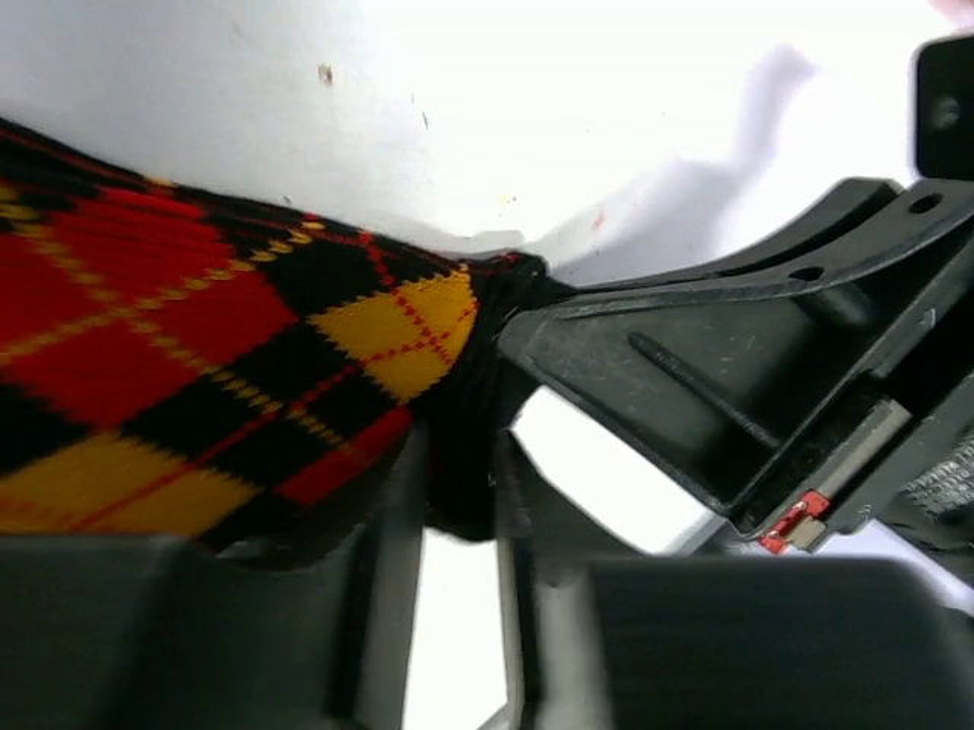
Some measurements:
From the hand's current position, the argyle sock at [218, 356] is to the left.
